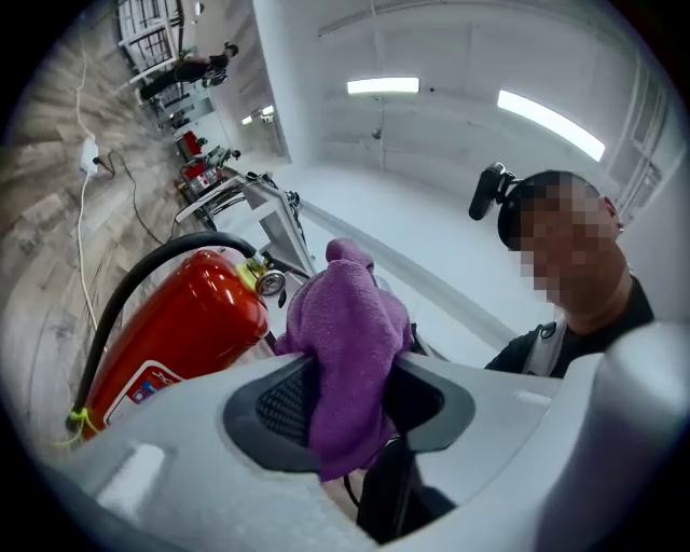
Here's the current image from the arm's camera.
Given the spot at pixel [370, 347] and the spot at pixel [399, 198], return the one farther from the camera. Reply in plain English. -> That's the spot at pixel [399, 198].
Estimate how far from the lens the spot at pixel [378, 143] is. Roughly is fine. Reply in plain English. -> Looks like 2.4 m.
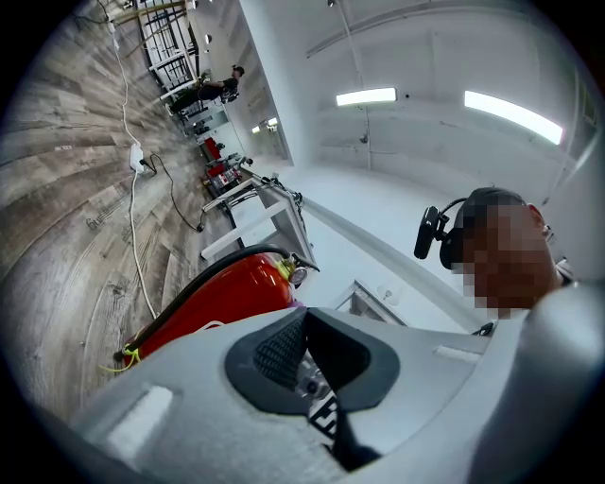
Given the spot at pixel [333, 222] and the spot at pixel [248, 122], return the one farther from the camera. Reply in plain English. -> That's the spot at pixel [248, 122].
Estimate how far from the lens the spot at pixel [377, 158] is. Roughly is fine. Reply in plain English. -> Looks like 2.5 m.
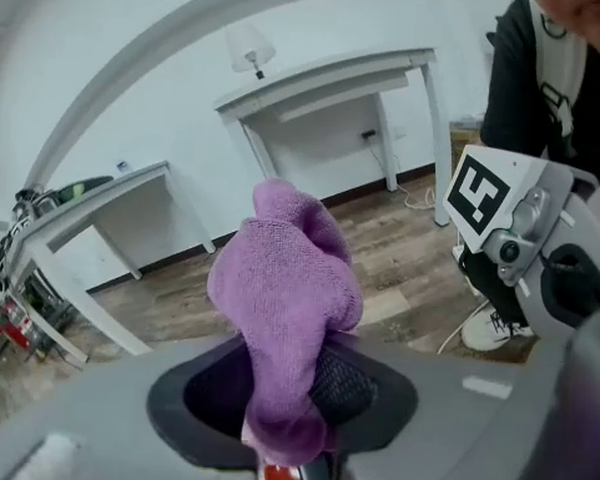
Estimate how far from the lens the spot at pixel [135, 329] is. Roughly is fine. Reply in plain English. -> Looks like 0.8 m.
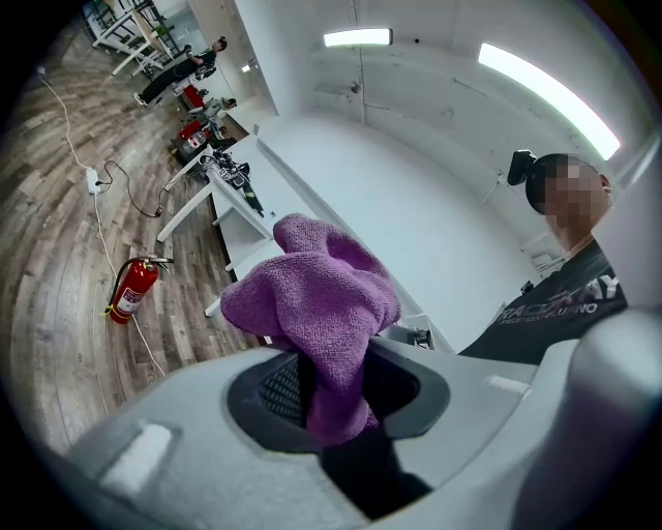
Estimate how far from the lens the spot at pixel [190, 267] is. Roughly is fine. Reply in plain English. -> Looks like 1.1 m.
